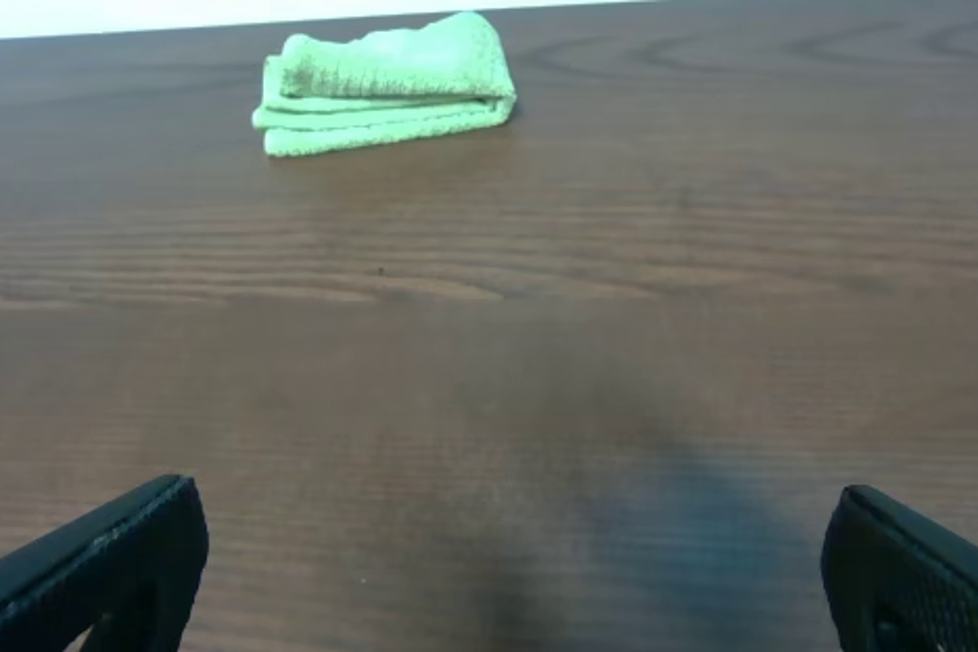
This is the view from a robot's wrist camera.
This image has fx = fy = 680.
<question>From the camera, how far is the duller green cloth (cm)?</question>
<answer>43.1</answer>
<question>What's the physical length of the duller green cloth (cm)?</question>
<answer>15.9</answer>
